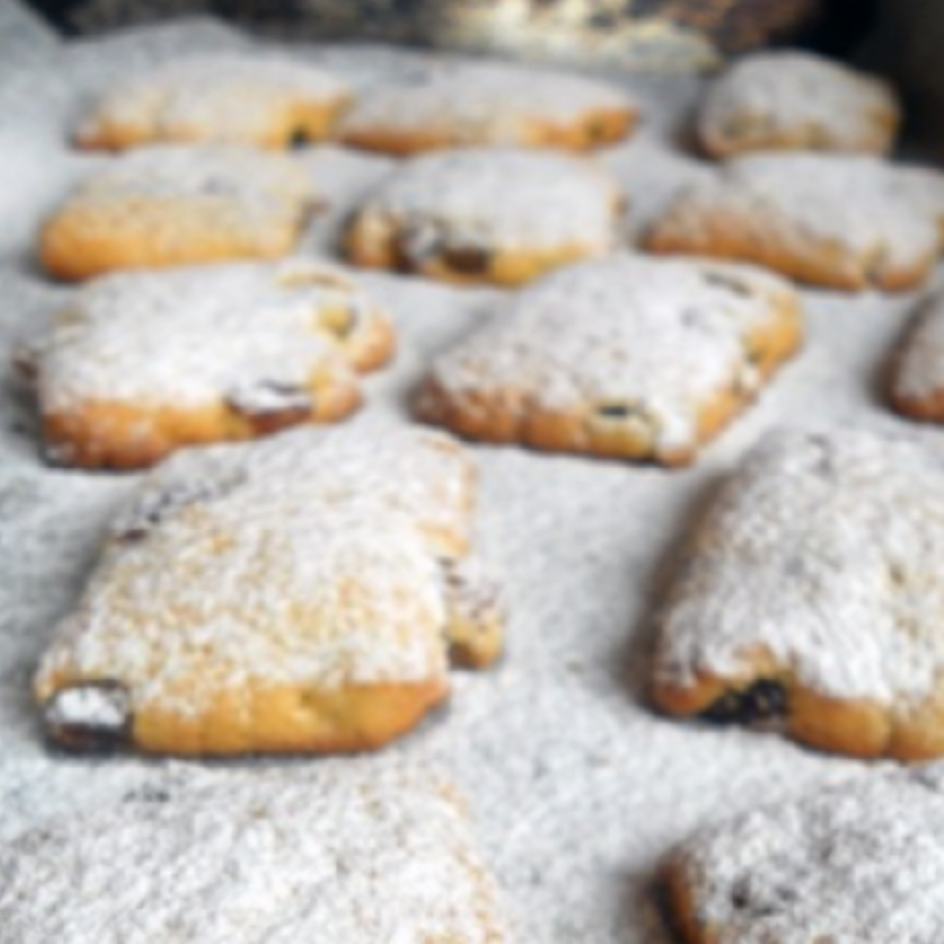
distance camera to the surface at (7,269): 429 mm.
the raisin-studded biscuit at (278,600) depth value: 304 mm.
the surface at (220,302) z-depth: 381 mm.
